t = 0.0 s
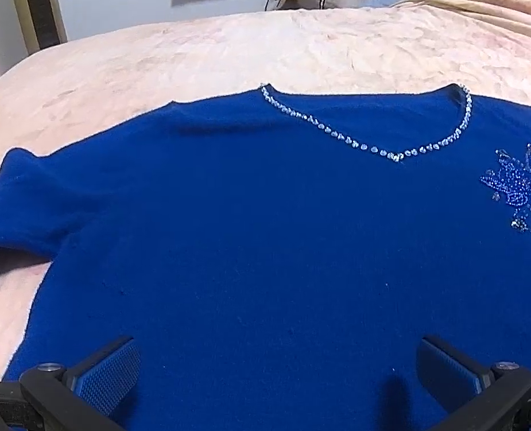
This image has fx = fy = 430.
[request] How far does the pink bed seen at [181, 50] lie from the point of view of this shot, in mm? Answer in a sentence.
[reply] In this image, the depth of the pink bed seen at [181, 50] is roughly 561 mm.
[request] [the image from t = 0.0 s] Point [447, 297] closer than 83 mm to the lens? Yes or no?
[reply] No.
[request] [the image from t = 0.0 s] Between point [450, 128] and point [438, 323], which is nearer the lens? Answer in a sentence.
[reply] Depth-wise, of point [438, 323] and point [450, 128], the nearer is point [438, 323].
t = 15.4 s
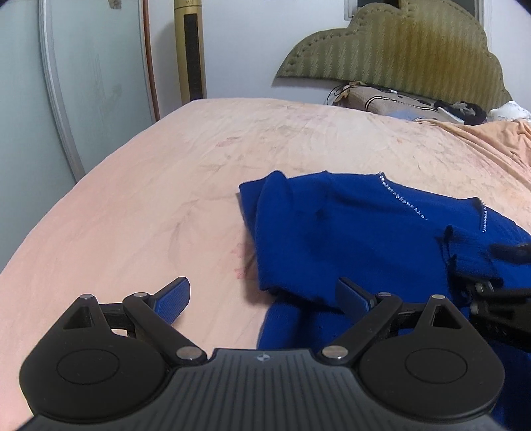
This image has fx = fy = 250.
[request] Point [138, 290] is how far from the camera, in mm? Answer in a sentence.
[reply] The depth of point [138, 290] is 197 mm.
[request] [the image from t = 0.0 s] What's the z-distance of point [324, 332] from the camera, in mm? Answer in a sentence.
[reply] From where the picture was taken, point [324, 332] is about 188 mm away.
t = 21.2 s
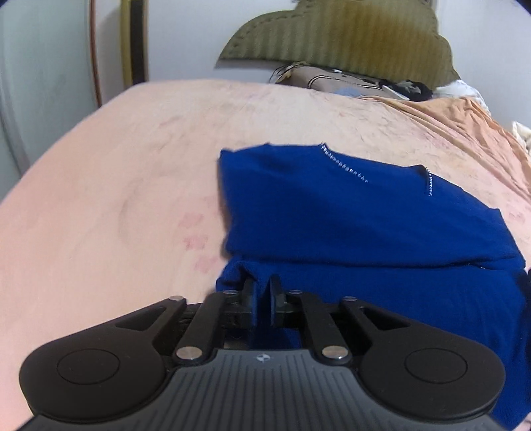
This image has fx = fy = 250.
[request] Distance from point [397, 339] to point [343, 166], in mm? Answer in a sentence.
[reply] The vector from point [343, 166] to point [397, 339] has a length of 310 mm.
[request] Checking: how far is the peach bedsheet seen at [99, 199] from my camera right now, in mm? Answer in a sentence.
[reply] The range from the camera to the peach bedsheet seen at [99, 199] is 239 mm.
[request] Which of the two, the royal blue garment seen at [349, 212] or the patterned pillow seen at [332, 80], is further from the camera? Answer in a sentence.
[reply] Of the royal blue garment seen at [349, 212] and the patterned pillow seen at [332, 80], the more remote from the camera is the patterned pillow.
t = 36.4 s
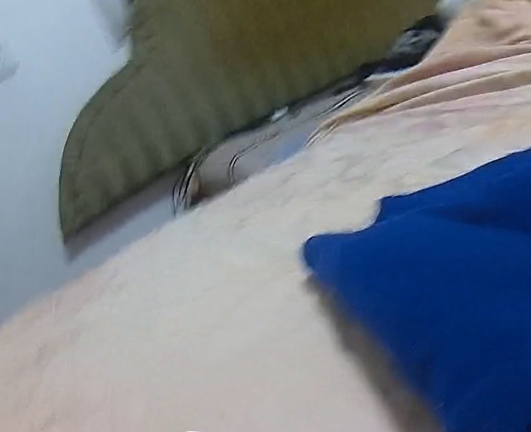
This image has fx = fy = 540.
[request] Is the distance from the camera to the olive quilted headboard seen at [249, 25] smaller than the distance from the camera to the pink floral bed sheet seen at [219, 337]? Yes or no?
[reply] No.
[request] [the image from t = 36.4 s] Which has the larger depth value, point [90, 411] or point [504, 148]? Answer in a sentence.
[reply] Comparing how far point [90, 411] and point [504, 148] are from the camera, the farther is point [504, 148].
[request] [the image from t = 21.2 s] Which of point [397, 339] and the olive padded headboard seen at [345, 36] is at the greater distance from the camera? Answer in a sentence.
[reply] In terms of distance to the camera, between point [397, 339] and the olive padded headboard seen at [345, 36] the larger belongs to the olive padded headboard seen at [345, 36].
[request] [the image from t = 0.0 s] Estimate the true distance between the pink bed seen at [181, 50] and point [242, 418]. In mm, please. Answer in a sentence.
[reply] Taking depth into account, the pink bed seen at [181, 50] and point [242, 418] are 521 mm apart.
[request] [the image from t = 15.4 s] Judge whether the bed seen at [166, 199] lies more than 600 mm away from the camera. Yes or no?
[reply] No.
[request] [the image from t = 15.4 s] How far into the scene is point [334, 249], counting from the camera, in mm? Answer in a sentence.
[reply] The camera is separated from point [334, 249] by 235 mm.
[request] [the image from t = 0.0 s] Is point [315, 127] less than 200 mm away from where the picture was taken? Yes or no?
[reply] No.
